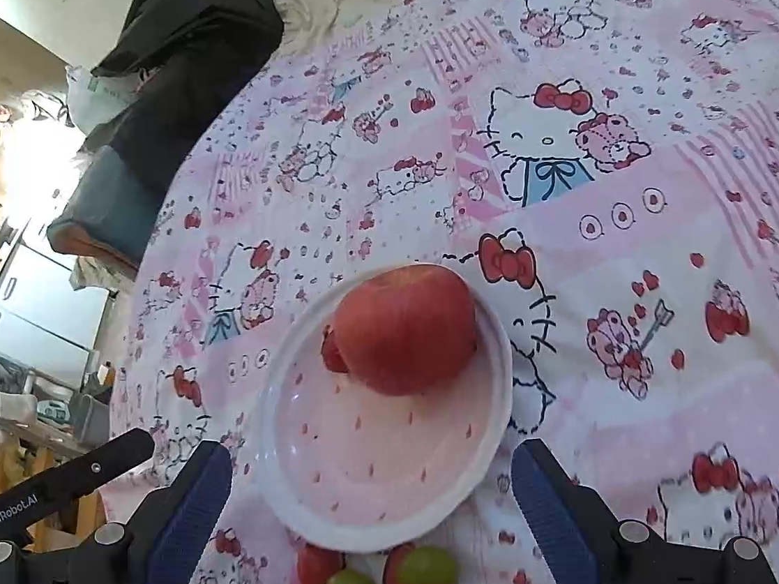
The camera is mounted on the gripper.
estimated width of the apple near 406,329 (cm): 8.8
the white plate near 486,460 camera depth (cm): 21.1
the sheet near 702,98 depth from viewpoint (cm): 19.7
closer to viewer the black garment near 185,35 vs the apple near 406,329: apple
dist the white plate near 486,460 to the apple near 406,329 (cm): 8.2
